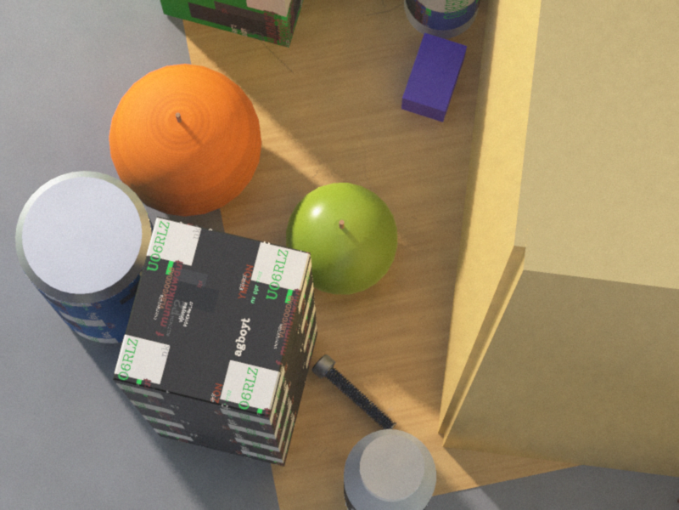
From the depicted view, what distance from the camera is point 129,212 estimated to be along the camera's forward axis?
89.2cm

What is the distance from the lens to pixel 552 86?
1.812 feet

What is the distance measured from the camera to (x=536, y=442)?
0.920m

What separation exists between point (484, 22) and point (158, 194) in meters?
0.217

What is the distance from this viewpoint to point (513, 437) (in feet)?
2.992

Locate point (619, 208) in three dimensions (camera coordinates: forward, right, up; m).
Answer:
(0.544, 0.083, 0.014)

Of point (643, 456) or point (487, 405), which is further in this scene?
point (643, 456)

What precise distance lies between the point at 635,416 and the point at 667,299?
24.5 cm

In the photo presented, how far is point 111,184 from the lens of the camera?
89.5cm

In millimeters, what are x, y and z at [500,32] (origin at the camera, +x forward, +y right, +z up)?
(826, 72, 100)

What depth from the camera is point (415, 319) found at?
1004 millimetres

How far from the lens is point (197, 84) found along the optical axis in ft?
3.150

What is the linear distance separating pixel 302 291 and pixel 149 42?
0.925ft

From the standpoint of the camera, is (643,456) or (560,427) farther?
(643,456)

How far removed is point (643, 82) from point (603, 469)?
0.467 metres

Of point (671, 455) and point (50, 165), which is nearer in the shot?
point (671, 455)

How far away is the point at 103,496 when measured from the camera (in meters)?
0.984
